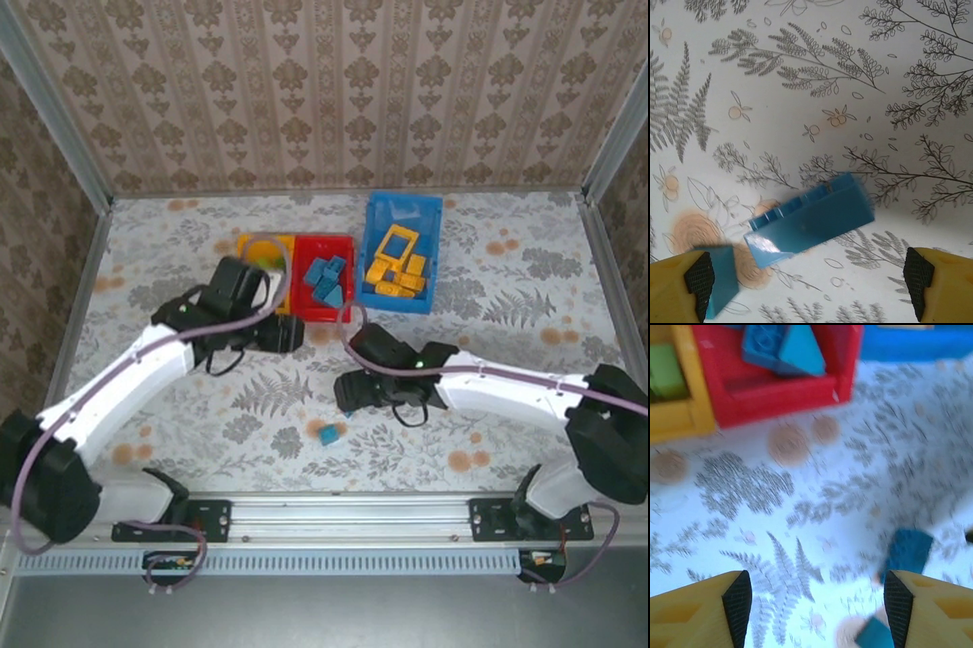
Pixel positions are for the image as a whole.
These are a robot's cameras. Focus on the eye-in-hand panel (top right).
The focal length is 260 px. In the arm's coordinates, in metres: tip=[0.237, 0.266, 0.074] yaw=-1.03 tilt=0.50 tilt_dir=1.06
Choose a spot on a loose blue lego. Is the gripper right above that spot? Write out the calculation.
Loose blue lego: pixel (813, 218)
Spot straight below the gripper: (824, 237)
Error right in the image ≈ -0.005 m
Error up in the image ≈ 0.009 m
Image right, in the arm's axes = (cos(yaw), sin(yaw)) = (cos(-1.03), sin(-1.03)) = (0.515, -0.857)
Image up, in the arm's axes = (-sin(yaw), cos(yaw)) = (0.857, 0.515)
Move = error right × image right + error up × image up = -0.005 × (0.515, -0.857) + 0.009 × (0.857, 0.515) = (0.005, 0.009) m
Target = tip + move = (0.237, 0.266) + (0.005, 0.009) = (0.242, 0.275) m
Distance to move = √(0.005² + 0.009²) = 0.010 m
Lined up (within 0.02 m)? 0.010 < 0.02, so yes
